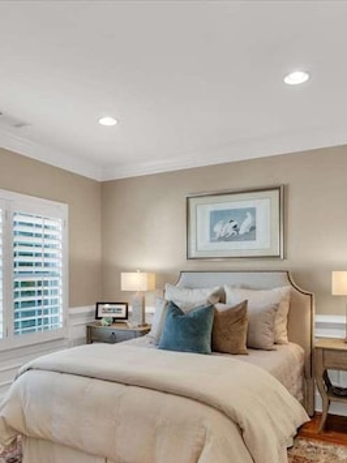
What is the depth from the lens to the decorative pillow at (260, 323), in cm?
333.9
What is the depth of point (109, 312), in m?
4.666
